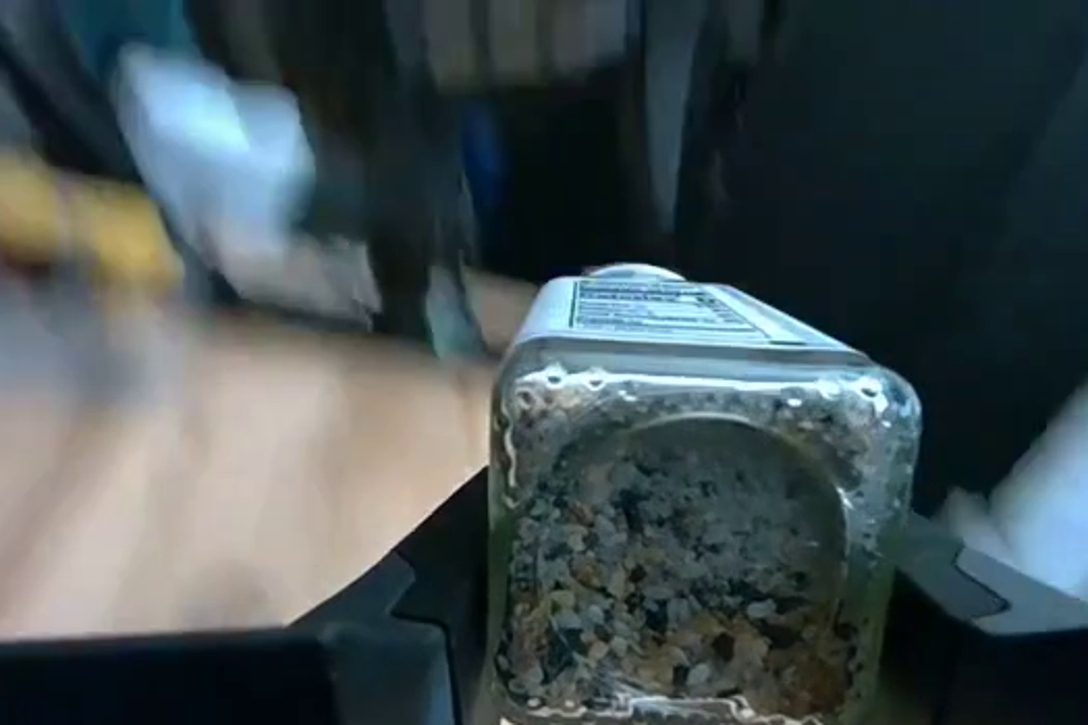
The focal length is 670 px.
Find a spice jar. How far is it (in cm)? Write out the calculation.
Position in the image: (702, 437)
Endpoints: (491, 496), (906, 508)
Span in the image = sqrt((906 - 491)**2 + (508 - 496)**2) = 415 px
Actual span ~ 4.1 cm
Distance = focal length * actual span / span in the image = 670 * 4.1 / 415 = 6.6 cm
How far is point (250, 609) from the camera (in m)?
0.337
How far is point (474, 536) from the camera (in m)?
0.077
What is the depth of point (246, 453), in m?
0.424
